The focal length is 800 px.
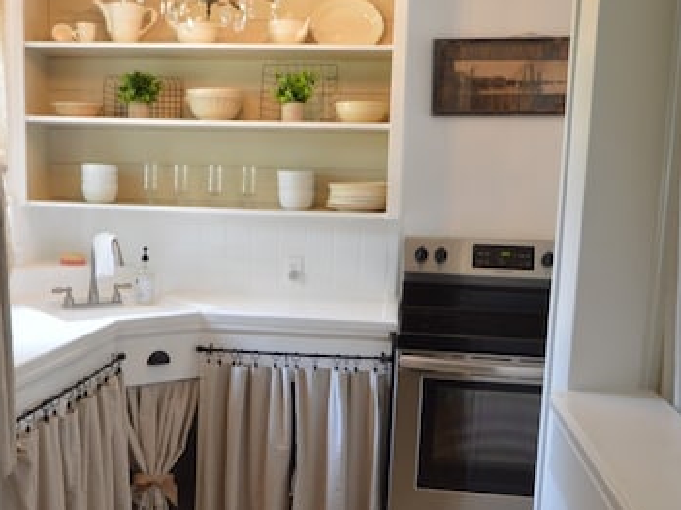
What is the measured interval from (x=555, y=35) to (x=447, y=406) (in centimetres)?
151

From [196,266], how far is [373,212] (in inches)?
33.1

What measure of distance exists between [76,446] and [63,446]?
0.07m

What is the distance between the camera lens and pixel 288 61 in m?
3.35

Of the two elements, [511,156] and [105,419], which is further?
[511,156]

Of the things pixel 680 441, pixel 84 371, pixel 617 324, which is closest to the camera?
pixel 680 441

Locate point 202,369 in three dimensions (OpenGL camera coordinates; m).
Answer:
(-0.51, -0.42, -2.93)

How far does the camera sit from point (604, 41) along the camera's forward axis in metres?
1.53

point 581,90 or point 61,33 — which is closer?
point 581,90

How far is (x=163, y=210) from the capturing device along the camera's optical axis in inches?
127

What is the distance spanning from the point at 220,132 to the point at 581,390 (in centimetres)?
222

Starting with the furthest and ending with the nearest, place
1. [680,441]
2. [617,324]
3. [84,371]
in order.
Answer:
[84,371], [617,324], [680,441]

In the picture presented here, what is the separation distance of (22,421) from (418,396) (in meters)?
1.35

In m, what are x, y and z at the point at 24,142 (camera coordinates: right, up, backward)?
(-1.30, 0.46, -3.23)

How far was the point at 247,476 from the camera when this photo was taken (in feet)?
9.74

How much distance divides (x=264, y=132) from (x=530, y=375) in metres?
1.47

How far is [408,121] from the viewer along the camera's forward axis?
10.8 feet

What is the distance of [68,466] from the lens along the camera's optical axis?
2.23m

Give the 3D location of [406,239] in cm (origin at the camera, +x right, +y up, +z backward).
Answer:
(26, 6, -327)

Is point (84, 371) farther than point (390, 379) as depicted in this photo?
No

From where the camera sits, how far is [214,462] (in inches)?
116

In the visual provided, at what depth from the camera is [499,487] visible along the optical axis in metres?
2.86

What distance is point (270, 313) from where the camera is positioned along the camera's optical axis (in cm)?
298
